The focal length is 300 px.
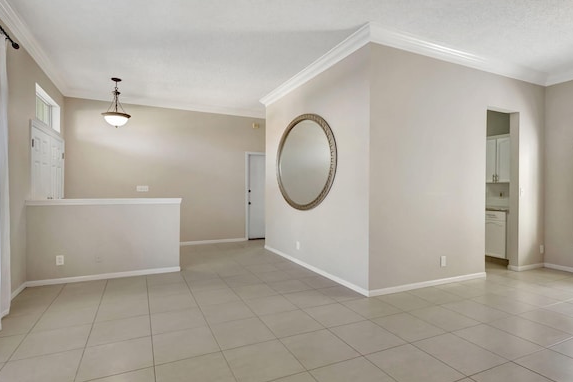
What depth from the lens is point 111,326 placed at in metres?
2.61

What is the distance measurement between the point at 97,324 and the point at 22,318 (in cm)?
75

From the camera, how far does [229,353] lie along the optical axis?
7.24ft

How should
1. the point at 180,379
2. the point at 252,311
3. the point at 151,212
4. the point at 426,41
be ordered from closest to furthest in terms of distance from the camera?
the point at 180,379
the point at 252,311
the point at 426,41
the point at 151,212

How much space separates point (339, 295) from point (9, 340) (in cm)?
299

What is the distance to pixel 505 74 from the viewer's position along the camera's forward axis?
439cm

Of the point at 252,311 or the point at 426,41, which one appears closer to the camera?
the point at 252,311

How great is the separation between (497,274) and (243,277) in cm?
361

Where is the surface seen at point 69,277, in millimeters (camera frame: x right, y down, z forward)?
(-2780, 1107, 3790)

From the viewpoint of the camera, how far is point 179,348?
2263mm

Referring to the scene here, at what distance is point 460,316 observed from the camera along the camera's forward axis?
2958 millimetres

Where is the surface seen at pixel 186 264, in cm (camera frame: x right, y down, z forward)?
(-159, 117, 477)

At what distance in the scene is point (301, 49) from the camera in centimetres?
382

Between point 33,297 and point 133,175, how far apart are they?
3.11 metres

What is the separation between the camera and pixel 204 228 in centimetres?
654

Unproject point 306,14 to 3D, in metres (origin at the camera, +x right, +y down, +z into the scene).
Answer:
(0.19, -1.76, 3.03)

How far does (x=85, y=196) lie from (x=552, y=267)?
798 centimetres

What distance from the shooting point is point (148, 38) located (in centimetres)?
350

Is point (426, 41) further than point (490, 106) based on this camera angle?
No

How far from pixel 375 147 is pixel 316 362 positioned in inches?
89.3

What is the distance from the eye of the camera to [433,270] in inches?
151

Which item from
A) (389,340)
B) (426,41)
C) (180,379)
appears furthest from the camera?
(426,41)
